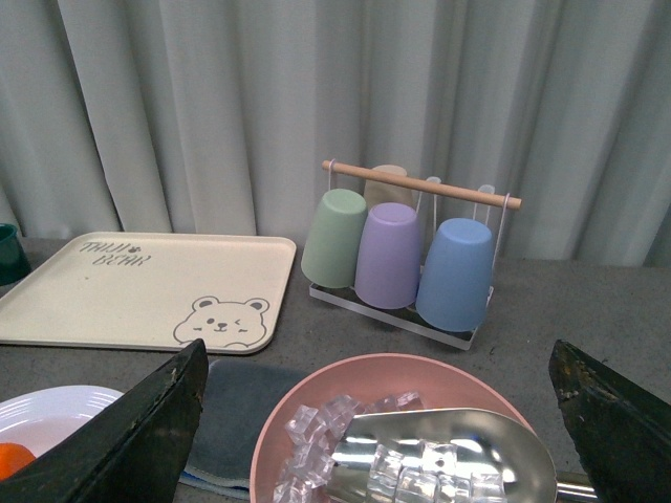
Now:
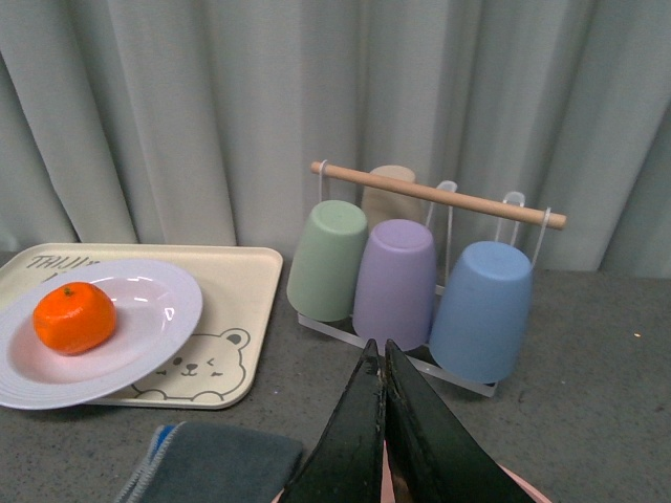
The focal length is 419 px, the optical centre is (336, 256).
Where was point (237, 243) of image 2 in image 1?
[257, 233]
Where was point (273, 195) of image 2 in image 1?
[289, 190]
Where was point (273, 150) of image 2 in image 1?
[290, 152]
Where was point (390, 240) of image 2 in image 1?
[384, 216]
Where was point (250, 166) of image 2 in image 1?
[270, 165]
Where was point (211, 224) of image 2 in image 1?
[236, 216]
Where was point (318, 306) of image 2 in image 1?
[326, 273]
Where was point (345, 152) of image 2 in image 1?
[351, 152]
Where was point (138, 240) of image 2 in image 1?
[173, 230]
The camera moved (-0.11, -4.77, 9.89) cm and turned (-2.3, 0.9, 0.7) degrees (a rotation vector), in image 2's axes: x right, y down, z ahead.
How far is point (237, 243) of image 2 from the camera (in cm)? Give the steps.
Match in image 1: (257, 233)
Lens distortion: small
Corrected for the turn = (257, 233) rotated by (2.3, -0.9, -0.7) degrees = (250, 217)
Parallax in y = 217 - 243 = -26 px
Pixels from centre = 217 - 256 = -39 px
Depth = (focal length · move down - pixels from centre · move ahead) / parallax = (419 · (-4.77) - (-39) · 9.89) / (-26) = (-1998.63 - (-385.71)) / (-26) = -1612.92 / (-26) = 62.0 cm
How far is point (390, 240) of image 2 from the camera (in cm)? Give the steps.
Match in image 1: (384, 216)
Lens distortion: small
Corrected for the turn = (384, 216) rotated by (2.3, -0.9, -0.7) degrees = (377, 198)
Parallax in y = 198 - 240 = -42 px
Pixels from centre = 198 - 256 = -58 px
Depth = (focal length · move down - pixels from centre · move ahead) / parallax = (419 · (-4.77) - (-58) · 9.89) / (-42) = (-1998.63 - (-573.62)) / (-42) = -1425.01 / (-42) = 33.9 cm
